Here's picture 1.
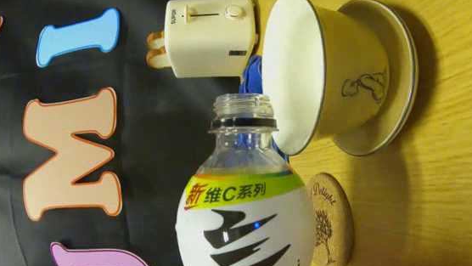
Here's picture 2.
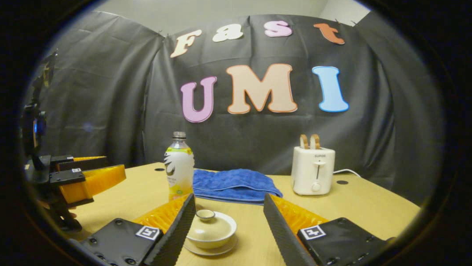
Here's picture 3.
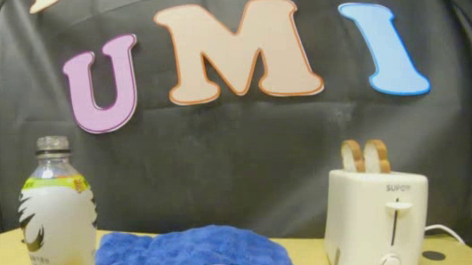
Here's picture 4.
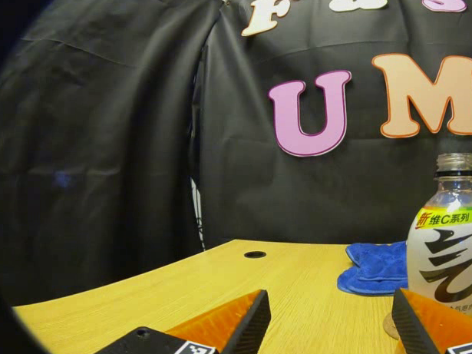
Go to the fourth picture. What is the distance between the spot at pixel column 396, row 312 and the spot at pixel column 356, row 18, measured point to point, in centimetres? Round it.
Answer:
About 98 cm.
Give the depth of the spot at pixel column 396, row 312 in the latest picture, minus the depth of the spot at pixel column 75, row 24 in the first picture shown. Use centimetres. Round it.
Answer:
-56 cm.
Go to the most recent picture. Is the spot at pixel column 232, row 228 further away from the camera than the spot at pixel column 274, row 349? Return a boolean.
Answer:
True
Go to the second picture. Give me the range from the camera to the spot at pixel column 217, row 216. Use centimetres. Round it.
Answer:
About 20 cm.
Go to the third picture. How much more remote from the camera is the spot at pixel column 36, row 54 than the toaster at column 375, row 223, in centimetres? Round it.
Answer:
About 53 cm.
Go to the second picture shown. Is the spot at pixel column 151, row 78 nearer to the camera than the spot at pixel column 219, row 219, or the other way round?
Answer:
The spot at pixel column 219, row 219.
